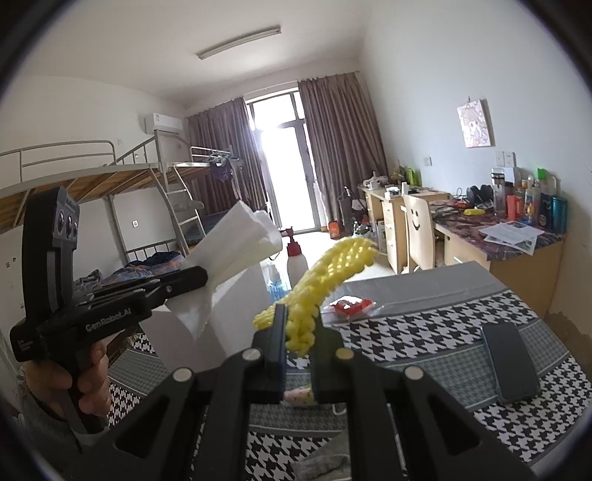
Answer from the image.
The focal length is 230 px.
Compute the depth of the surface at (470, 250) in camera coordinates.
1. 0.61 m
2. 2.06 m
3. 0.33 m
4. 1.12 m
1
Camera distance of the surface at (124, 208)?
1. 7.66 m
2. 2.18 m
3. 4.09 m
2
Give me the range from the camera to the surface at (387, 215).
1. 1.87 m
2. 3.29 m
3. 5.79 m
4. 1.07 m
1
